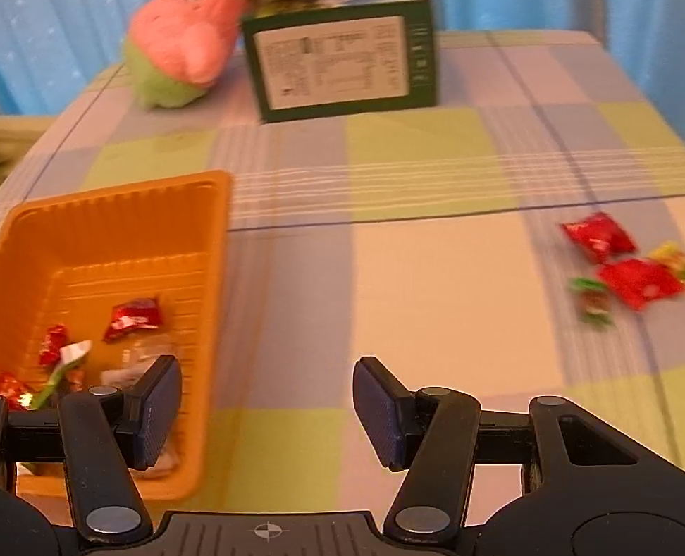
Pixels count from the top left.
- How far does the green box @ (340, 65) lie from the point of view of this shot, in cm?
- roughly 52.7 centimeters
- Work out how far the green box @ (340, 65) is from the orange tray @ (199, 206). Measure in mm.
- roughly 229 millimeters
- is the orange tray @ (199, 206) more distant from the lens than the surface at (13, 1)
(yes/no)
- no
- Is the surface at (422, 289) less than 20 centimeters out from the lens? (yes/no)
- no
